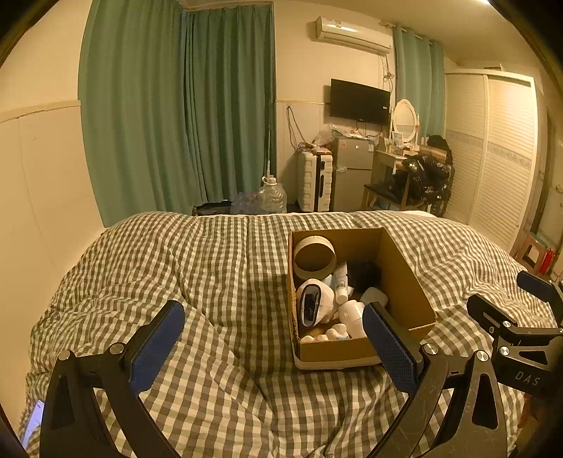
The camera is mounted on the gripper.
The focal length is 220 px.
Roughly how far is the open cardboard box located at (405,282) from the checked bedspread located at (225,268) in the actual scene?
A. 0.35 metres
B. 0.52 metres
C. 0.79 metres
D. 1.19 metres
A
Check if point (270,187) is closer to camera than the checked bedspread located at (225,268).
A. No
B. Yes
A
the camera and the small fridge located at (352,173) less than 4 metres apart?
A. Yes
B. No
A
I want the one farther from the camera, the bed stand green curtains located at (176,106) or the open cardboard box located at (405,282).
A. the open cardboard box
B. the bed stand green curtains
B
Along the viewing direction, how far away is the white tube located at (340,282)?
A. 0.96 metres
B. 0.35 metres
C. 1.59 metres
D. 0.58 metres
B
